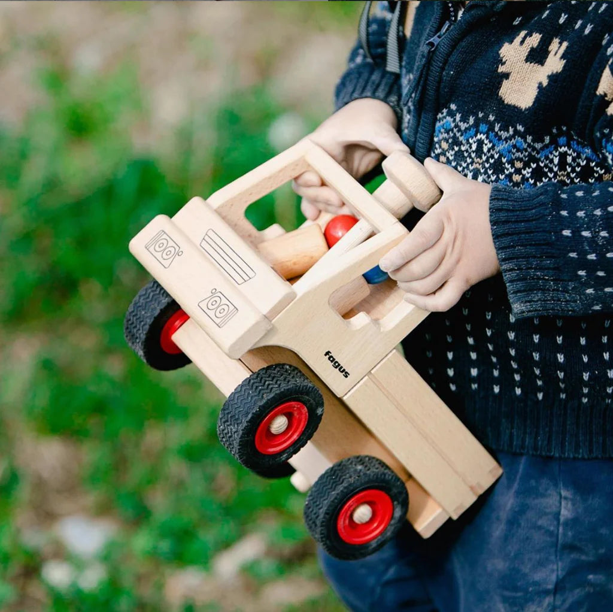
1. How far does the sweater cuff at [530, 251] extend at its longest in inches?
2.8 inches
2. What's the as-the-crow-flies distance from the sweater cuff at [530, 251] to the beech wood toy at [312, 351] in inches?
5.2 inches
